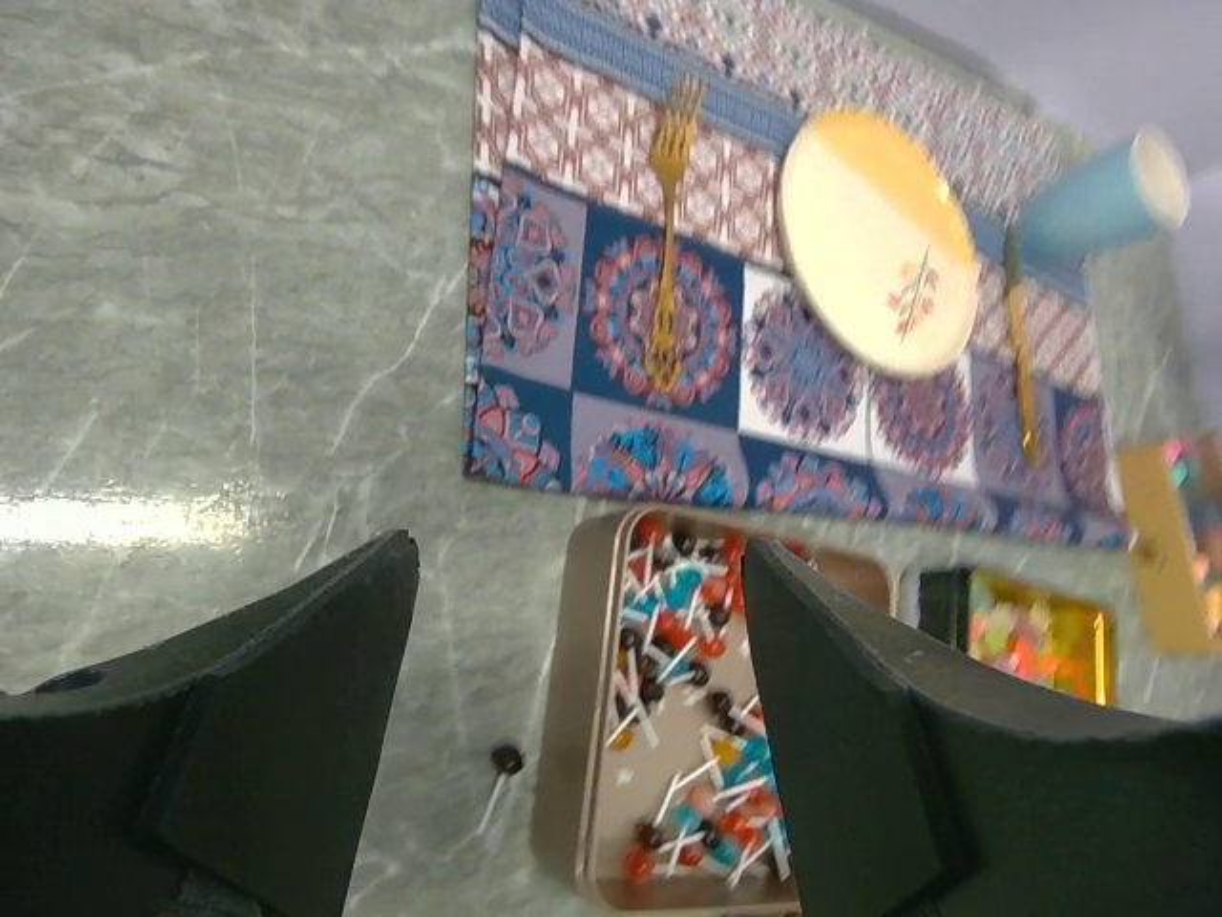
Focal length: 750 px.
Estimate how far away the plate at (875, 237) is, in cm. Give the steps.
True size ≈ 20.7 cm
Edges: (815, 119), (940, 369)
Size in the image = √((940 - 815)² + (369 - 119)²) = 280 px
Depth = focal length · true size / size in the image = 750 · 20.7 / 280 = 55.4 cm
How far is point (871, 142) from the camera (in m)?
0.573
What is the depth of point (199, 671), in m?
0.080
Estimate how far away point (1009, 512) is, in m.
0.570
